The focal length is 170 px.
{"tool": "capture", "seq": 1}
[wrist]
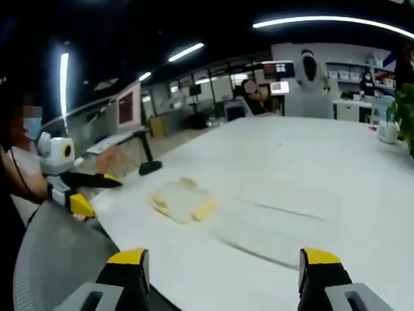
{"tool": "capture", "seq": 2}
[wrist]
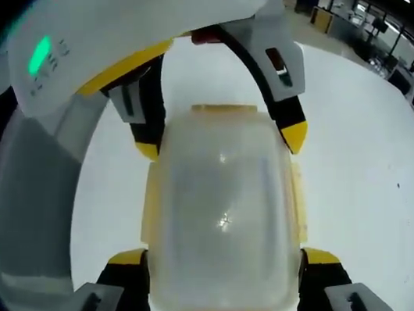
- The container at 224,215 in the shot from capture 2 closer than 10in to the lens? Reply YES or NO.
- YES
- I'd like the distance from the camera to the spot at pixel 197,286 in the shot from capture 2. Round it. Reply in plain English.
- Around 4in.
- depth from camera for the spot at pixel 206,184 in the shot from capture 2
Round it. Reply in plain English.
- Roughly 5in.
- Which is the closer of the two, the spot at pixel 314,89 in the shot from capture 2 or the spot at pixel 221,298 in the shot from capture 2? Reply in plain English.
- I'd say the spot at pixel 221,298 in the shot from capture 2.
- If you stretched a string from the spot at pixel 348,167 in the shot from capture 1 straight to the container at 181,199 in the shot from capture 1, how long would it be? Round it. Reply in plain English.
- Straight line: 18in.
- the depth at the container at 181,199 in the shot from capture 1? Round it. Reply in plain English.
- The depth is 15in.
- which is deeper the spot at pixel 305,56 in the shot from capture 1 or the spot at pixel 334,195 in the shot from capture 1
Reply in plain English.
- The spot at pixel 305,56 in the shot from capture 1.
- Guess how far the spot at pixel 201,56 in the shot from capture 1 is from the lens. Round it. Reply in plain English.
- About 187in from the camera.
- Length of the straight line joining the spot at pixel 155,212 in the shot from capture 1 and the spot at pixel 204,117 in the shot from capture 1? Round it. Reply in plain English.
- I'd say 201in.
